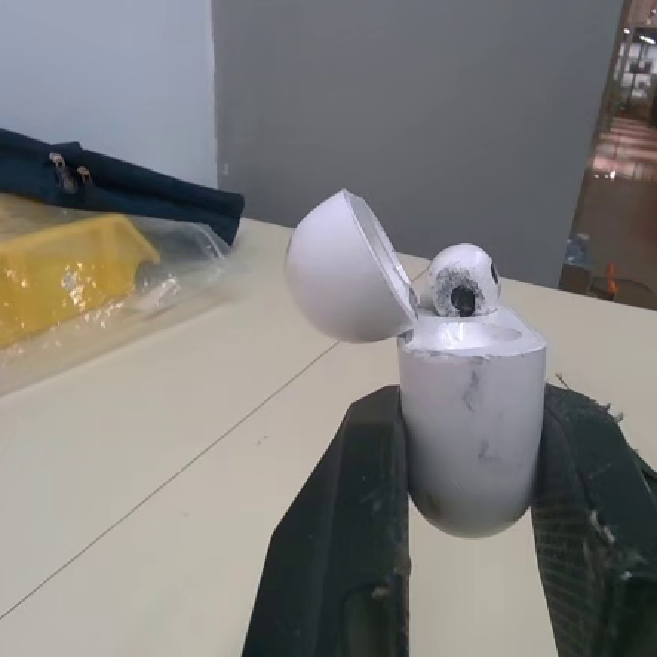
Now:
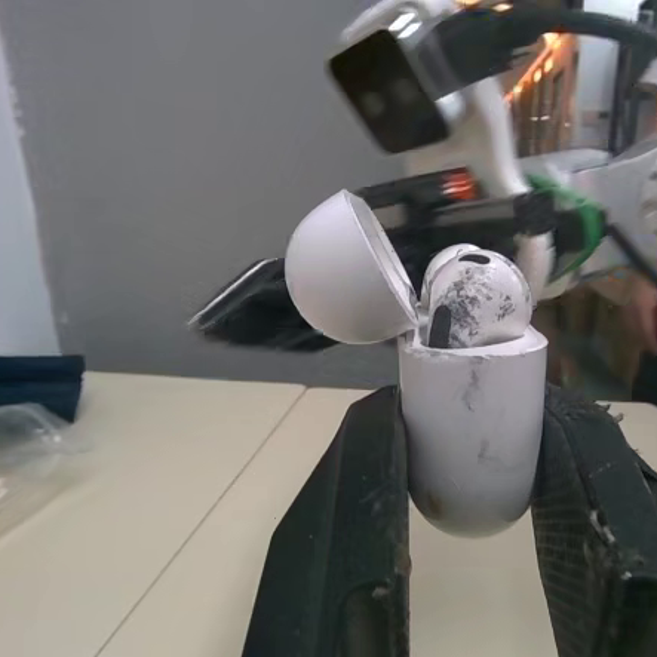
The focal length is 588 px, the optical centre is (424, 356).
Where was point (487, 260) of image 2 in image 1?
moved
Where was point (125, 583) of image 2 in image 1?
[271, 385]
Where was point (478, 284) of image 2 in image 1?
moved
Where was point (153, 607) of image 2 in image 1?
[294, 409]
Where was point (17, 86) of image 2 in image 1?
out of view
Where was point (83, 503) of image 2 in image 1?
[239, 317]
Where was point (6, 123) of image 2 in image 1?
out of view
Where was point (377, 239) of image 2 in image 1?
on the gripper
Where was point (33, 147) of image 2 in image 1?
out of view
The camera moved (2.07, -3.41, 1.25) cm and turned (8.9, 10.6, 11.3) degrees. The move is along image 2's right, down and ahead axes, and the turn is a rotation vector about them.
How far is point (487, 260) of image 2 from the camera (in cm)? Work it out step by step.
Match in image 1: it moved, so can't triangulate
Estimated depth ≈ 8.2 cm
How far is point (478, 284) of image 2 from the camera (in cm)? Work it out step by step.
Match in image 1: it moved, so can't triangulate
Estimated depth ≈ 8.0 cm
